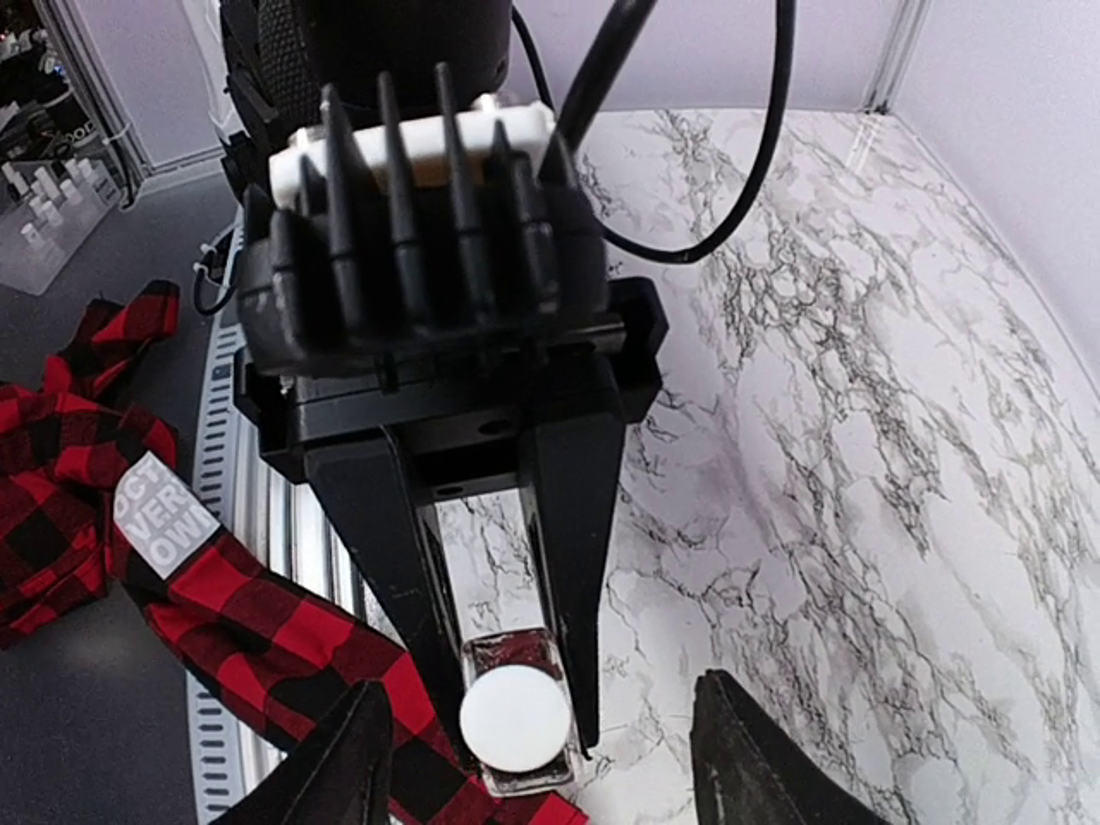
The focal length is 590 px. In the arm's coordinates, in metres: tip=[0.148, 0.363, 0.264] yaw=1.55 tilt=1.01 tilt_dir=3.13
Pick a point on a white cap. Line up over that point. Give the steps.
White cap: at (518, 714)
Going straight down, the gripper lands at: (541, 708)
Offset right in the picture ≈ -0.003 m
Offset up in the picture ≈ -0.002 m
Picture right, in the arm's axes = (cos(yaw), sin(yaw)) = (cos(1.55), sin(1.55)) = (0.021, 1.000)
Picture up, in the arm's axes = (-sin(yaw), cos(yaw)) = (-1.000, 0.021)
Move = offset right × picture right + offset up × picture up = -0.003 × (0.021, 1.000) + (-0.002) × (-1.000, 0.021) = (0.002, -0.003) m
Target = tip + move = (0.148, 0.363) + (0.002, -0.003) = (0.150, 0.360) m
Length of the move = √(0.002² + (-0.003)²) = 0.004 m
Lined up before moving (within 0.02 m)? 0.004 < 0.02, so yes
